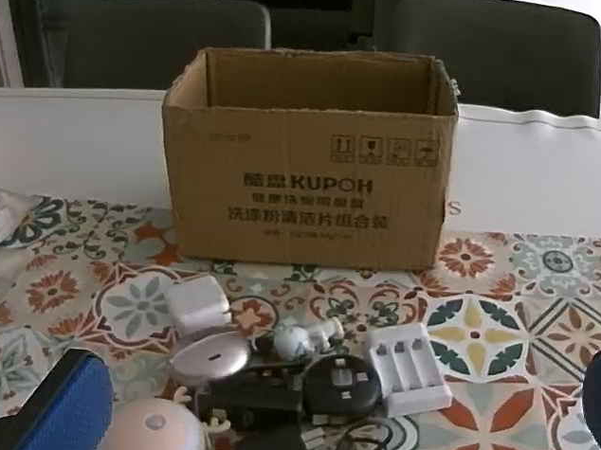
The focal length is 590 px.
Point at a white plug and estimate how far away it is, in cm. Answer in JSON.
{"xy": [200, 305], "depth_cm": 43.4}
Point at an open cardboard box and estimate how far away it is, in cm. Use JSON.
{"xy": [309, 166], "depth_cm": 45.1}
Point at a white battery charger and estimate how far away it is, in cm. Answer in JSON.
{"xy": [410, 369], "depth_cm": 41.5}
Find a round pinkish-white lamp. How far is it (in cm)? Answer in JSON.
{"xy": [154, 447], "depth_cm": 32.1}
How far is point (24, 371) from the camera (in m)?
0.40
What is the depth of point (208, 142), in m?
0.44
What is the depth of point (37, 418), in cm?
8.4
